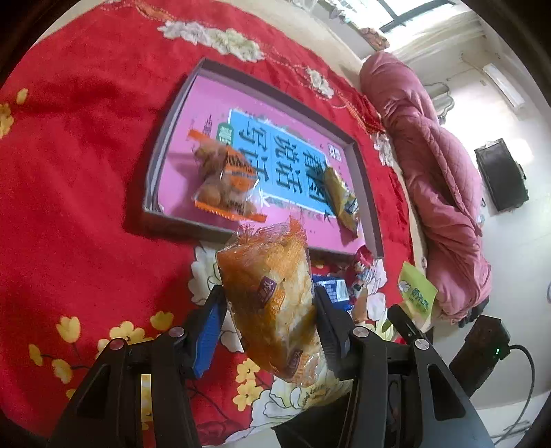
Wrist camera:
Along the viewing direction, how far away is the orange bread packet seen at 272,303? Answer: 9.3 centimeters.
When you look at this picture and think about how far things are from the camera, which would you say is nearer, point 209,323 or the yellow packet seen at 341,200? Answer: Point 209,323.
Work out how far the orange-edged nut packet seen at 224,179 is from the camera's viewpoint. Answer: 14.9 centimeters.
Straight-line distance, the orange bread packet seen at 272,303 to the orange-edged nut packet seen at 224,179? Answer: 9.7 centimeters.
Does the camera see point 294,230 from a shorter distance than point 388,289? Answer: Yes.
Let me check the distance from the yellow packet seen at 341,200 to point 388,289. Answer: 18.0 centimeters.
please estimate depth for point 181,402 Answer: 4.4 centimeters.
